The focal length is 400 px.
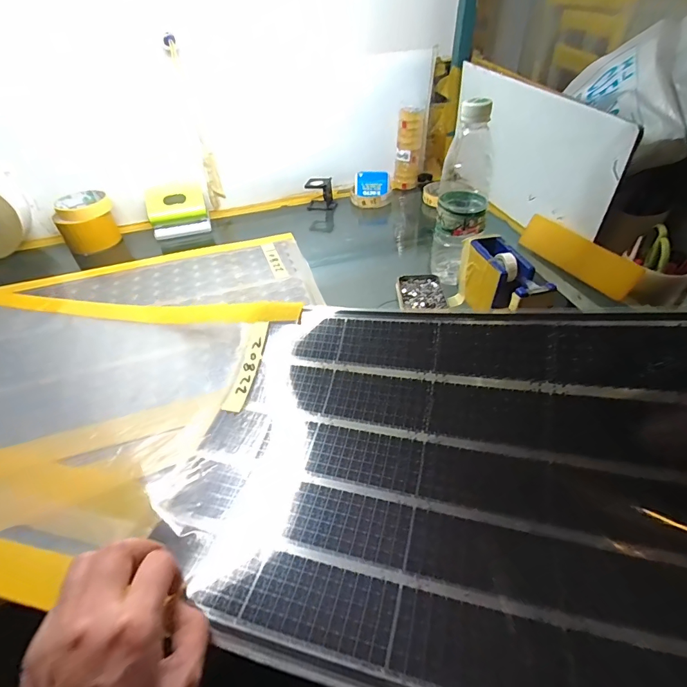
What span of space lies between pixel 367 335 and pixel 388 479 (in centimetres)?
15.1

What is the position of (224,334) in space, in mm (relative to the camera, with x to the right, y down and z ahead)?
(-148, -11, 491)

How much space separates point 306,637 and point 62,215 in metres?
0.740

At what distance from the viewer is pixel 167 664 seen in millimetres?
222

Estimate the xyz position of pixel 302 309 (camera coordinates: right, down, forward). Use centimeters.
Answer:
(-4.8, -3.9, 46.2)

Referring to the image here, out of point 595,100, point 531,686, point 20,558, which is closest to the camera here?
point 531,686

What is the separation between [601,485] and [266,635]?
0.270 metres

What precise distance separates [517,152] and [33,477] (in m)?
0.785

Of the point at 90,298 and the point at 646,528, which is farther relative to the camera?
the point at 90,298

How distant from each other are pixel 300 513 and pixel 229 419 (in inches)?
4.91

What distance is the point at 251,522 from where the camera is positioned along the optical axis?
32.1 centimetres

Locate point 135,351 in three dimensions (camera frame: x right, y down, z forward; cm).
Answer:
(-25.9, 1.0, 49.3)

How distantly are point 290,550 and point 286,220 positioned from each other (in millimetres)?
682

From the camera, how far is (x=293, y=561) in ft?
0.971

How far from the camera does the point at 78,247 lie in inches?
27.42

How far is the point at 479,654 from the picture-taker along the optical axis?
23.9 cm

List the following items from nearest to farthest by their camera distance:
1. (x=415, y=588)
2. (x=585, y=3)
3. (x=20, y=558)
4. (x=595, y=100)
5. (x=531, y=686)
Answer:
(x=531, y=686), (x=415, y=588), (x=20, y=558), (x=595, y=100), (x=585, y=3)

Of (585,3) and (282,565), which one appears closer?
(282,565)

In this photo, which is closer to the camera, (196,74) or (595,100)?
(595,100)

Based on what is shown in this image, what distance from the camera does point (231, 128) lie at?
0.830 metres

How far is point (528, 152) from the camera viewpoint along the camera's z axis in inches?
25.41

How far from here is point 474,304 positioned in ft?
1.710

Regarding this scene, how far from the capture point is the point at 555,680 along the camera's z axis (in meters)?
0.225
